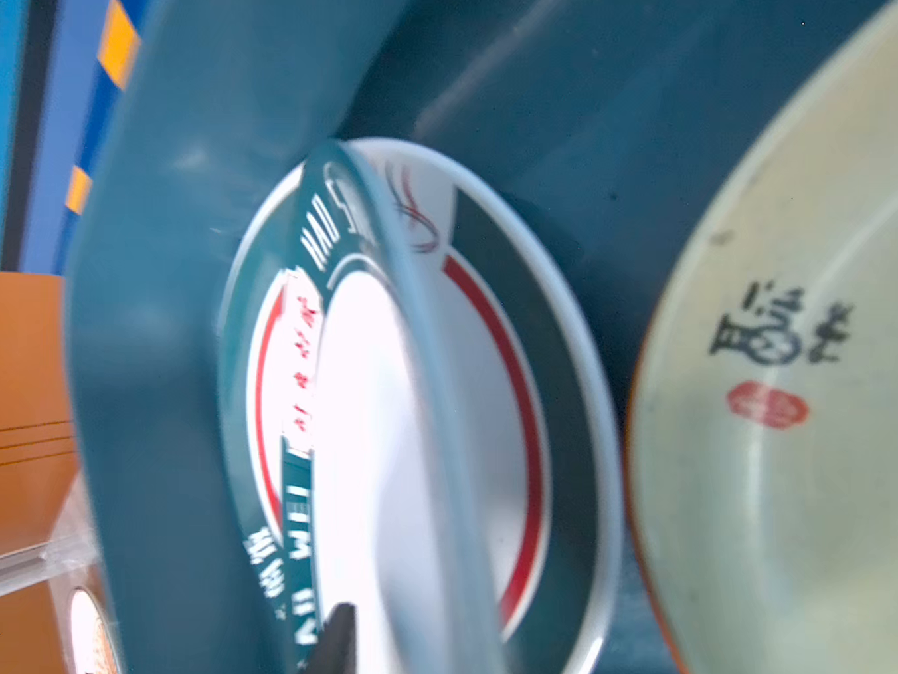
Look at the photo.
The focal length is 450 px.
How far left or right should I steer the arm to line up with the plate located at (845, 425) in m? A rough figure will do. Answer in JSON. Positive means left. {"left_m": -0.08}
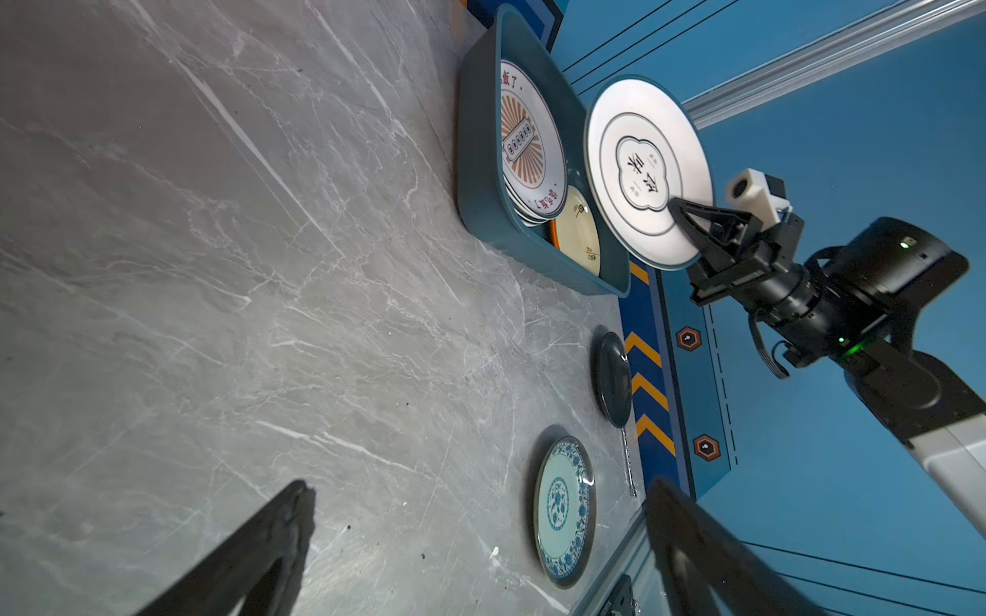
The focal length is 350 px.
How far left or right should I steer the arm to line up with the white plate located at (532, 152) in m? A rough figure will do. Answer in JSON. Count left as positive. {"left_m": -0.07}
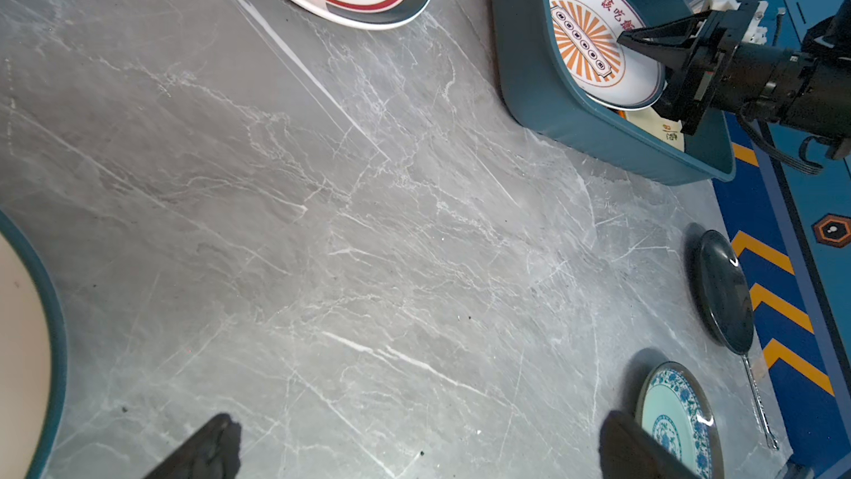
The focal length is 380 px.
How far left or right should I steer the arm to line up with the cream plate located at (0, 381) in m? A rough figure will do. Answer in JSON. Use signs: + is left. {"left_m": 0.15}
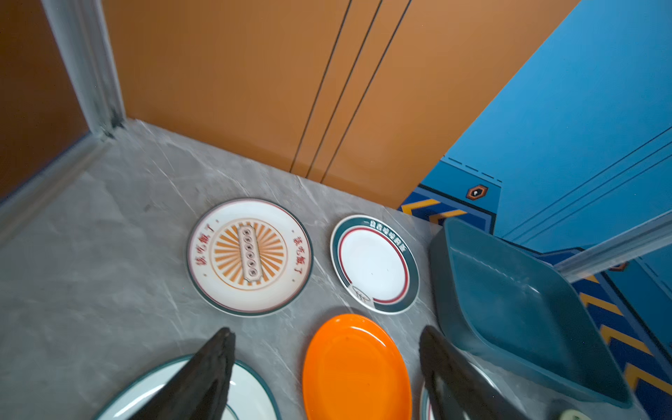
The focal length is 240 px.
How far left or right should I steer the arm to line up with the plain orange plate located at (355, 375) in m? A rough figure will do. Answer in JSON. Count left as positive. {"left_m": -0.04}
